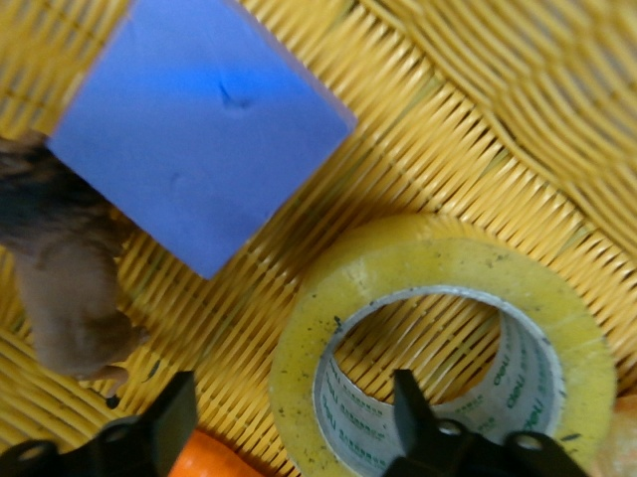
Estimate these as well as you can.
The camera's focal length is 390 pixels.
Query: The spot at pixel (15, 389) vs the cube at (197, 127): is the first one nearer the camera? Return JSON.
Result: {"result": false}
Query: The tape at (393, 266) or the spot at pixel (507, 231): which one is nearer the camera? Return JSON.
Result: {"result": "tape at (393, 266)"}
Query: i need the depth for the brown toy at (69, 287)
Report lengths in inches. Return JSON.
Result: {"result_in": 4.8}
